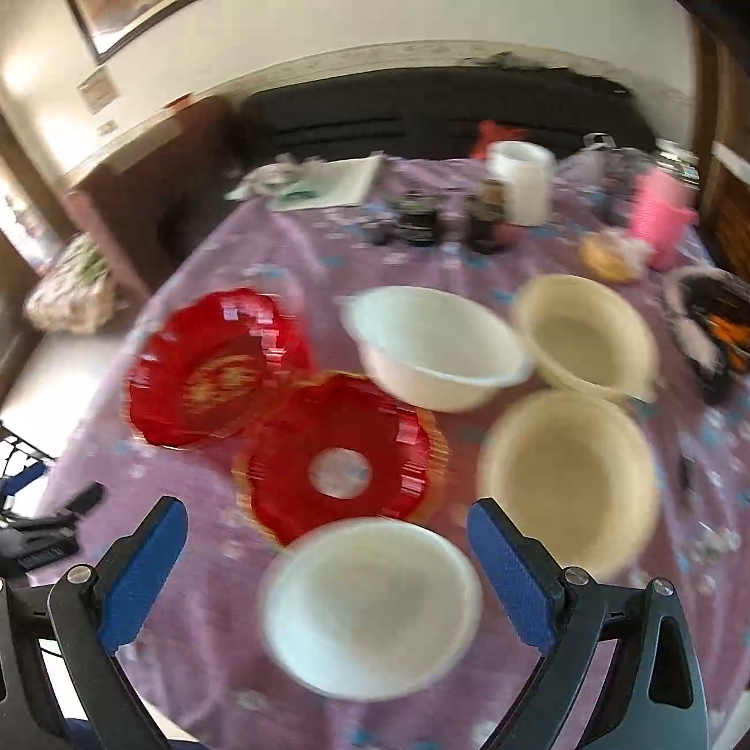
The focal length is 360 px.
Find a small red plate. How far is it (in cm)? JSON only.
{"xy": [338, 456], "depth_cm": 30.0}
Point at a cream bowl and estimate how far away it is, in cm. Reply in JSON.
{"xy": [569, 479], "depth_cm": 23.5}
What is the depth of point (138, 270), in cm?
128.5
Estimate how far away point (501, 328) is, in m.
0.268
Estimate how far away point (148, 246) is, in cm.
127.8
